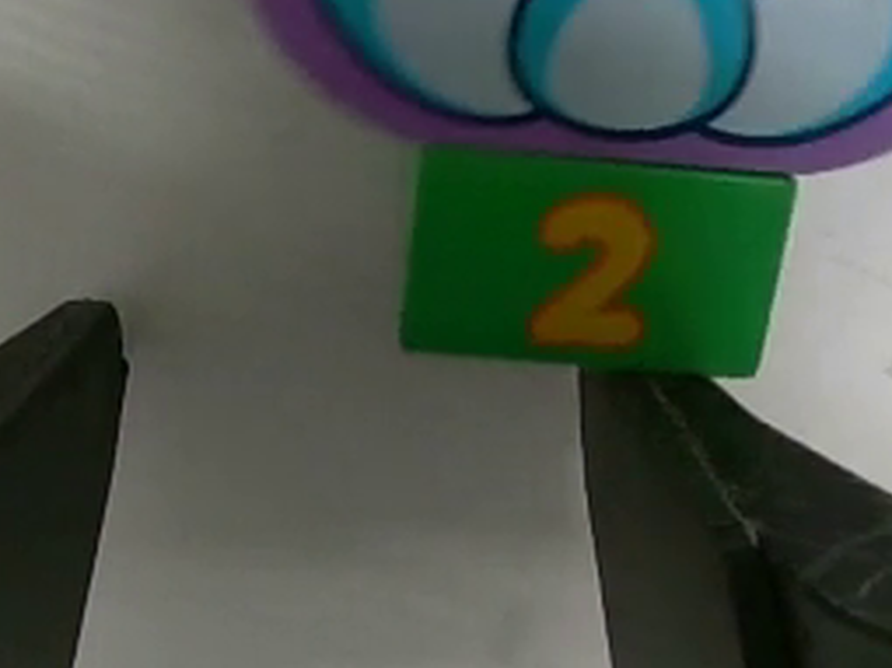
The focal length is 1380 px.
**Question:** With x increasing rightward, is the step dx from the image centre to the green brick @ (655, 278) positive? Return JSON.
**Answer:** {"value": "yes"}

**Question:** Should someone behind the camera, looking the same way, grab the green brick @ (655, 278) with their right or left hand if they want to reach across their body? Return JSON.
**Answer:** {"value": "left"}

